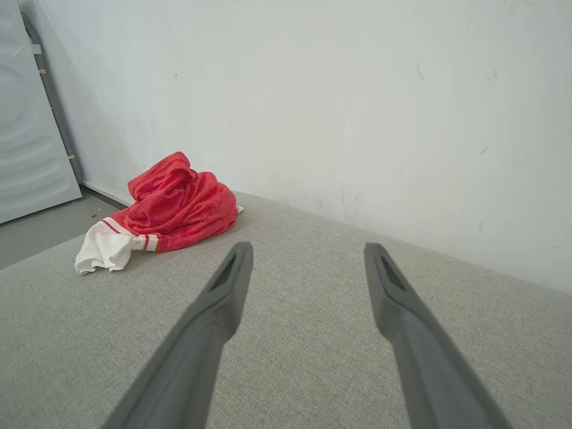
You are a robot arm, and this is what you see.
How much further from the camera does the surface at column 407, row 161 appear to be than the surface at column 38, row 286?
14.6 cm
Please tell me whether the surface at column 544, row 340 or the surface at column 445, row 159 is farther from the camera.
The surface at column 445, row 159
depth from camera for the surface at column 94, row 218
136.5 cm
